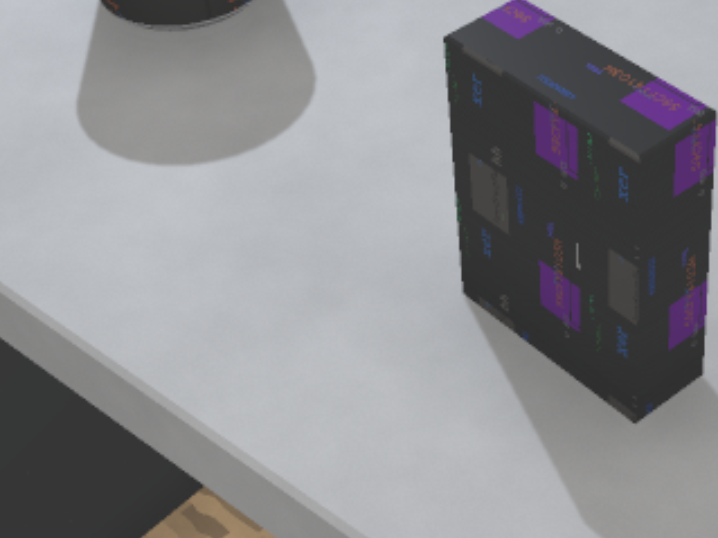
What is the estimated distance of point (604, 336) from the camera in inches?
17.85

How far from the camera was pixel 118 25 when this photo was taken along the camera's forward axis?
63.3 centimetres

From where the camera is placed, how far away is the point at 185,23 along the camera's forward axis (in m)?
0.62

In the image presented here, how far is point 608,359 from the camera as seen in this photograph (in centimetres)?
45.7

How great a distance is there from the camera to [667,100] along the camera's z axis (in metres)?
0.41

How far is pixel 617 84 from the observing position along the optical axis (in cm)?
42.1

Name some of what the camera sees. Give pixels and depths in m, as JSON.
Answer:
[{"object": "box", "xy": [581, 203], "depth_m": 0.430}]

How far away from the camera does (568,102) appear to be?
0.42m

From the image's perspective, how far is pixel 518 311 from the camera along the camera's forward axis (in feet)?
1.59
